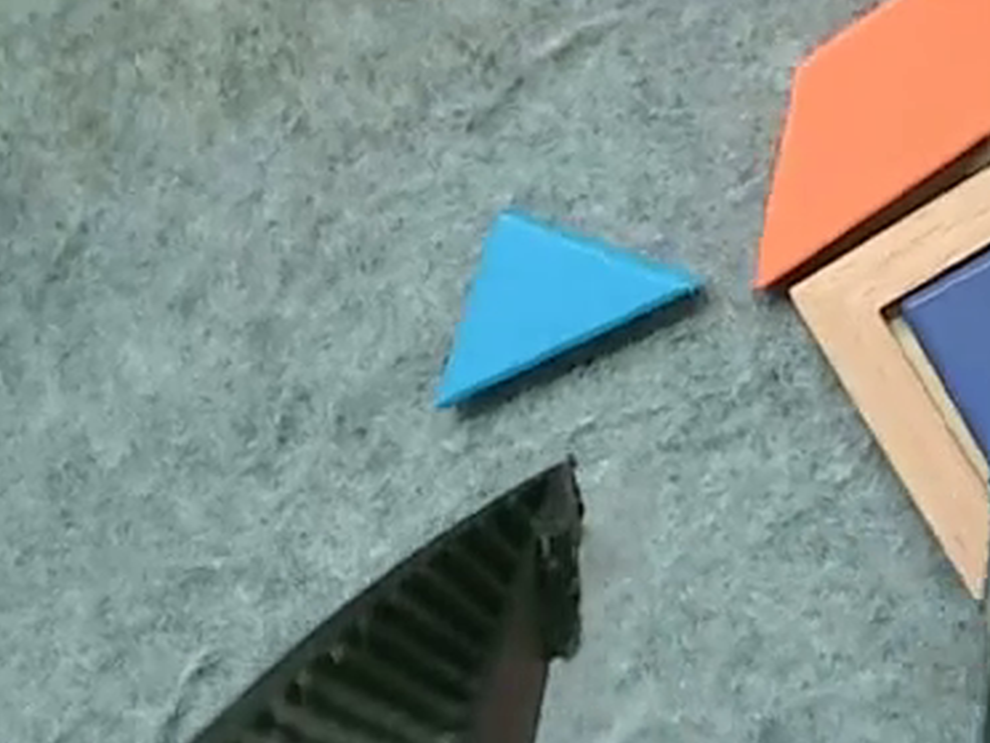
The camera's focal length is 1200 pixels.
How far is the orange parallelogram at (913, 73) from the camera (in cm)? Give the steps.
True size ≈ 2.6 cm
Endpoints: (870, 12), (972, 155)
Apparent size = √((972 - 870)² + (155 - 12)²) = 176 px
Distance from the camera = focal length · true size / apparent size = 1200 · 2.6 / 176 = 17.7 cm
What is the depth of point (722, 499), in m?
0.20
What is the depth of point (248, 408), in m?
0.21
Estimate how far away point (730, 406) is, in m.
0.20
